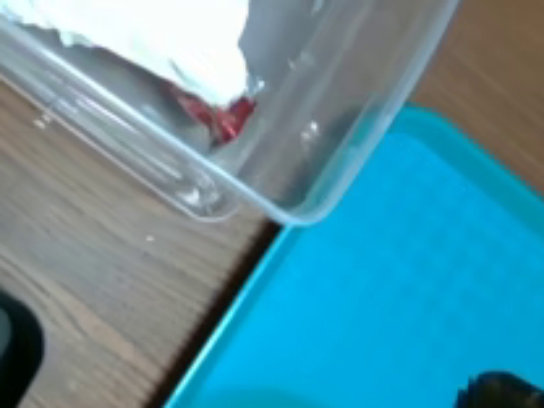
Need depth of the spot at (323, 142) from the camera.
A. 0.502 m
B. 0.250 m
A. 0.502 m

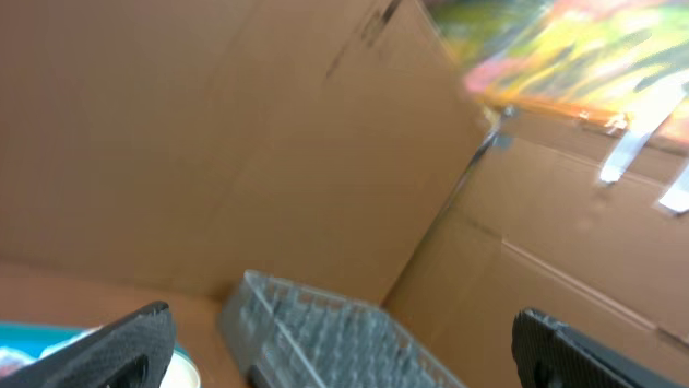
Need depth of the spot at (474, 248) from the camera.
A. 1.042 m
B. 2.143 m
A. 1.042 m

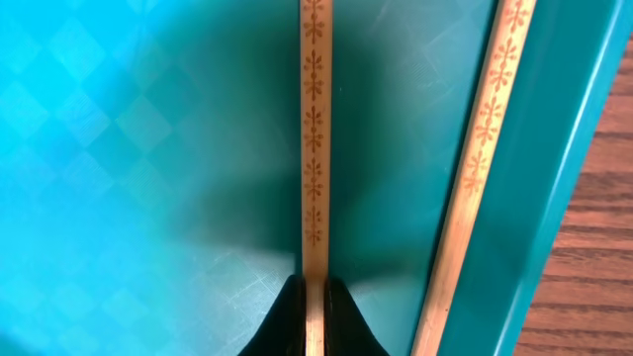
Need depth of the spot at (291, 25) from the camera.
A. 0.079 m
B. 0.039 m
A. 0.079 m

